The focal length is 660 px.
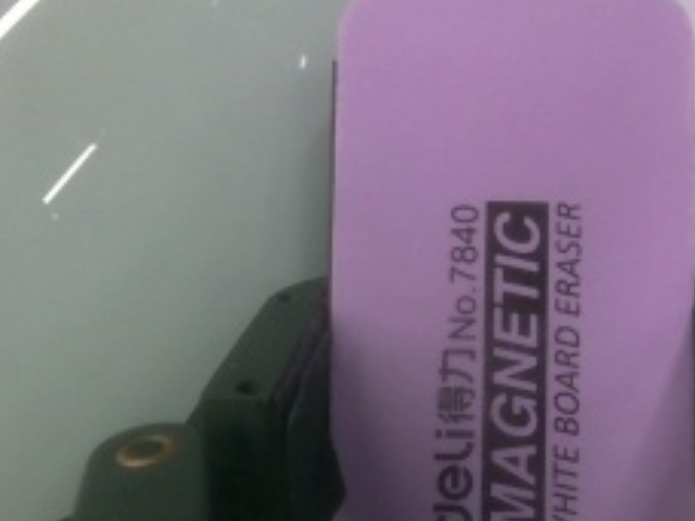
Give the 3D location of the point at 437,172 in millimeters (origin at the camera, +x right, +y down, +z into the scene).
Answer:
(12, -11, 85)

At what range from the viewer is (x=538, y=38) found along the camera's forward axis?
8.4cm

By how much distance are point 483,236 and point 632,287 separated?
0.067 ft

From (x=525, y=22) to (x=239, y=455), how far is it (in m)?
0.063

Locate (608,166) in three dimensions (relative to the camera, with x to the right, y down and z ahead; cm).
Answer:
(3.3, -1.2, 8.1)

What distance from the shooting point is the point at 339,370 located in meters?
0.088

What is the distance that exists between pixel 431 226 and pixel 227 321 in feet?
0.143

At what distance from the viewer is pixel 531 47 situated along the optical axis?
0.275 feet

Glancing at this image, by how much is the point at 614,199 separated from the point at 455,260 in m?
0.022

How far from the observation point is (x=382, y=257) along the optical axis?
0.286 ft

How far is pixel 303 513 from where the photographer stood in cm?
7.5

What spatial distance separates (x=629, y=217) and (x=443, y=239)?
0.94 inches

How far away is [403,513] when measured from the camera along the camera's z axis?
0.277 feet

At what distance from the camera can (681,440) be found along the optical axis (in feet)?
0.264

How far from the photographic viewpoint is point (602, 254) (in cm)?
8.1

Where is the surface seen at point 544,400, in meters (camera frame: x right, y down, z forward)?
(0.026, 0.018, 0.083)

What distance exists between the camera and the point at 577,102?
0.082 m

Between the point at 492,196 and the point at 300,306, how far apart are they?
0.030 meters
